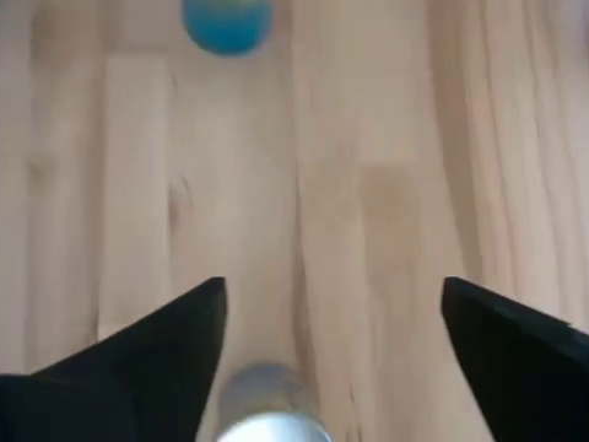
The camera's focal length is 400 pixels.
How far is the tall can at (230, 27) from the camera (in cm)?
28.2
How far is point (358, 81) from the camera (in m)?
0.304
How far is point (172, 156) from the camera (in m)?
0.278
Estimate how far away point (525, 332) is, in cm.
7.3
